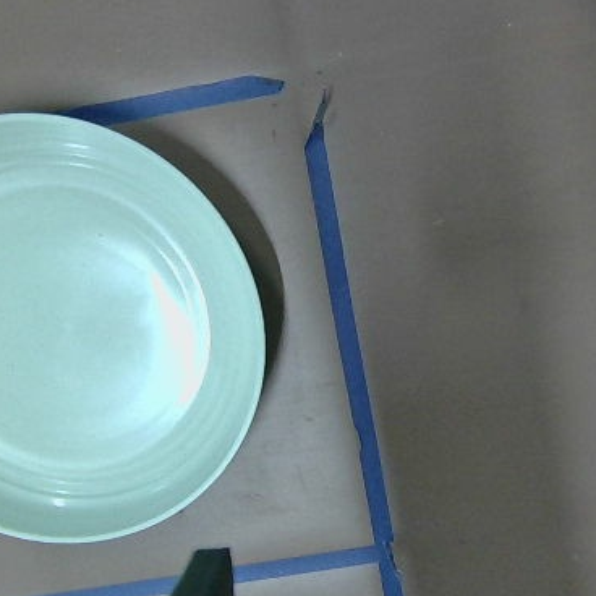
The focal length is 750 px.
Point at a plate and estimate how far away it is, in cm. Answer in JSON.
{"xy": [59, 326], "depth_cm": 36.0}
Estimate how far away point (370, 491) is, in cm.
38.0
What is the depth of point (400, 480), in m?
0.379
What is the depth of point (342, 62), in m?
0.337
